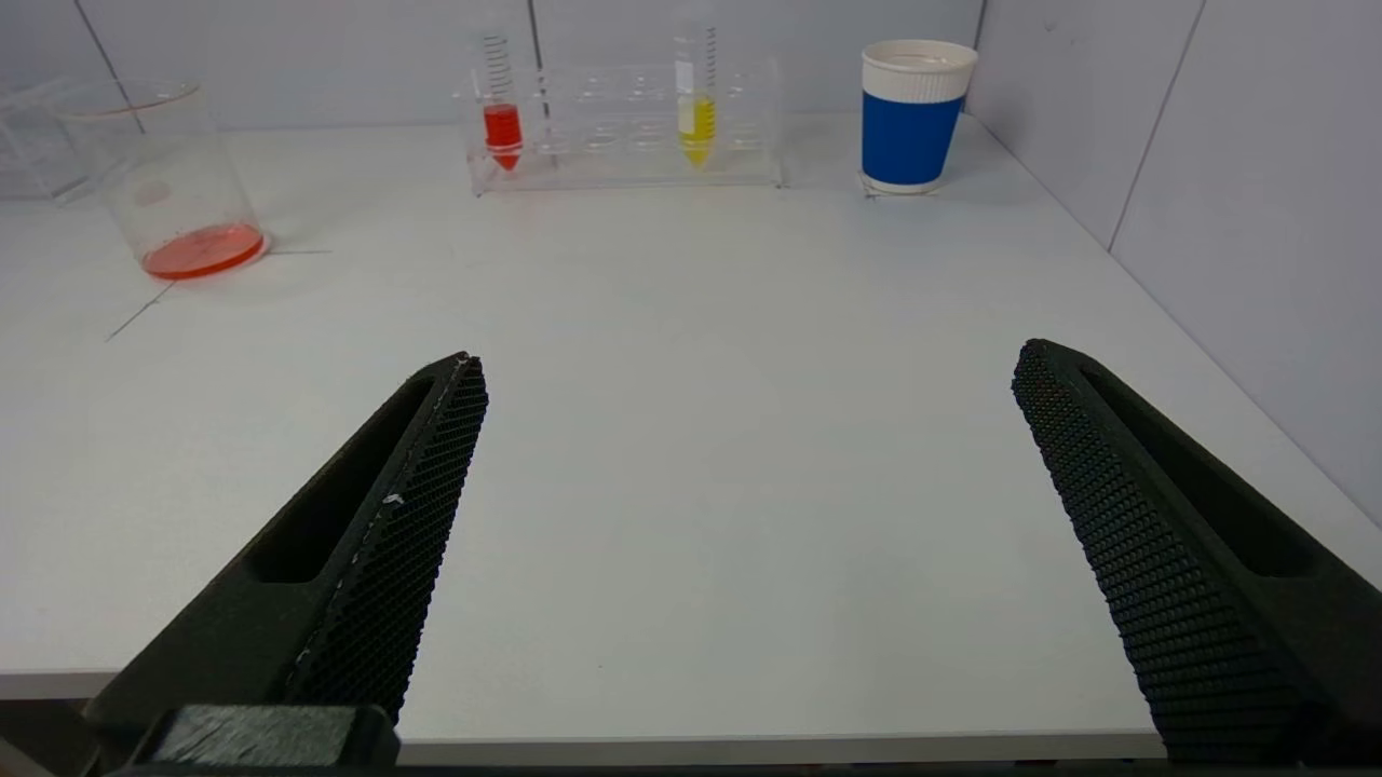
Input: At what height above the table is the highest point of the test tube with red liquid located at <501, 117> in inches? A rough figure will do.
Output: Measured up from the table, the highest point of the test tube with red liquid located at <501, 117> is at 4 inches.
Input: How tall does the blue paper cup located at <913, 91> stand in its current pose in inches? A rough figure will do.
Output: As it sits, the blue paper cup located at <913, 91> is 4 inches tall.
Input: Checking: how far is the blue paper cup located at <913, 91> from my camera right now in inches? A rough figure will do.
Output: From where the picture was taken, the blue paper cup located at <913, 91> is about 18 inches away.
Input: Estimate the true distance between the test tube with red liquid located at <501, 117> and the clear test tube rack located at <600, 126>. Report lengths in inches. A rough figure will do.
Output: Straight-line distance, the test tube with red liquid located at <501, 117> to the clear test tube rack located at <600, 126>: 4 inches.
